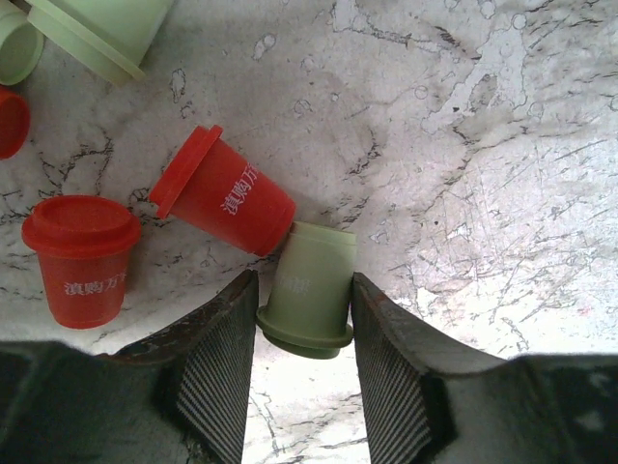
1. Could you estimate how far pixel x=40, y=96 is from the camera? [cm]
Roughly 14.1 cm.
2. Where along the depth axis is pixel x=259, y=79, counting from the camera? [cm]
Its depth is about 13.7 cm.
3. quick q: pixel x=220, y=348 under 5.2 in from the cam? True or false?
True.
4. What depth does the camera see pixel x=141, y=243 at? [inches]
Its depth is about 6.1 in.
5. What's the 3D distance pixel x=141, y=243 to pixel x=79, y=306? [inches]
Best guess: 1.3 in.
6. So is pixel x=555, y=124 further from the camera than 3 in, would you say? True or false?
True.
